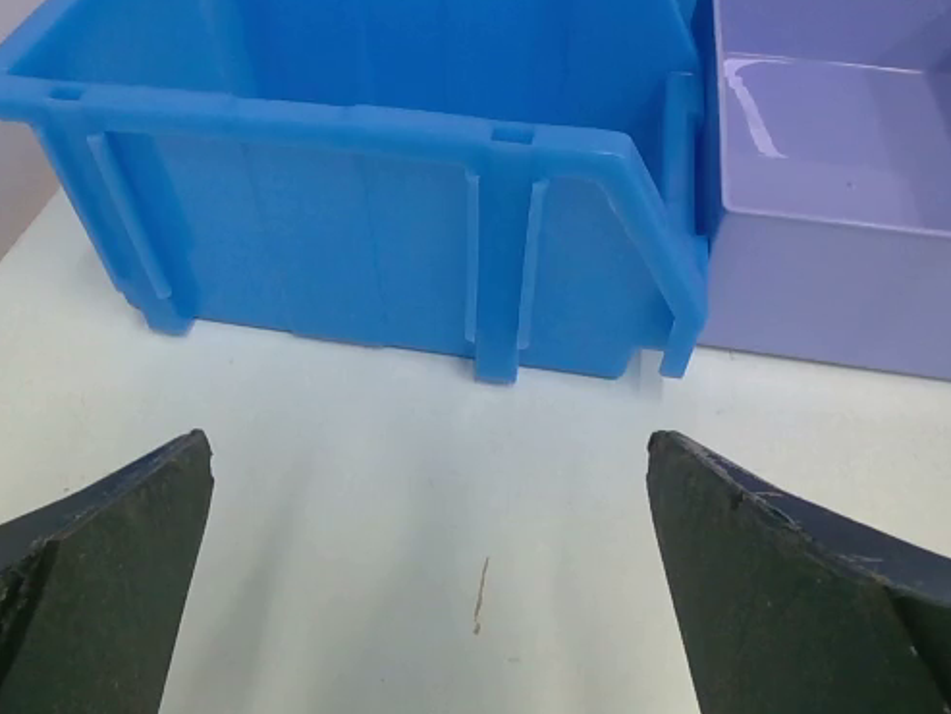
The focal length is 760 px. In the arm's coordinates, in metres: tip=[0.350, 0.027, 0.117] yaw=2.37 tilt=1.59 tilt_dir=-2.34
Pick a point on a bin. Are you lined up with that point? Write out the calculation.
Bin: at (369, 224)
Spot straight below the gripper: (437, 647)
Error right in the image ≈ -0.019 m
Error up in the image ≈ 0.107 m
Image right, in the arm's axes = (cos(yaw), sin(yaw)) = (cos(2.37), sin(2.37)) = (-0.717, 0.697)
Image up, in the arm's axes = (-sin(yaw), cos(yaw)) = (-0.697, -0.717)
Move = error right × image right + error up × image up = -0.019 × (-0.717, 0.697) + 0.107 × (-0.697, -0.717) = (-0.061, -0.090) m
Goal = tip + move = (0.350, 0.027) + (-0.061, -0.090) = (0.289, -0.063) m
Distance to move = √((-0.061)² + (-0.090)²) = 0.109 m
Lined up (within 0.02 m)? 0.109 ≥ 0.02, so no
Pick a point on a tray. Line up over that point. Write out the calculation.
Tray: at (892, 284)
Spot straight below the gripper: (437, 647)
Error right in the image ≈ 0.156 m
Error up in the image ≈ 0.101 m
Image right, in the arm's axes = (cos(yaw), sin(yaw)) = (cos(2.37), sin(2.37)) = (-0.717, 0.697)
Image up, in the arm's axes = (-sin(yaw), cos(yaw)) = (-0.697, -0.717)
Move = error right × image right + error up × image up = 0.156 × (-0.717, 0.697) + 0.101 × (-0.697, -0.717) = (-0.182, 0.036) m
Goal = tip + move = (0.350, 0.027) + (-0.182, 0.036) = (0.168, 0.063) m
Distance to move = √((-0.182)² + 0.036²) = 0.186 m
Lined up already (within 0.02 m)? 0.186 ≥ 0.02, so no
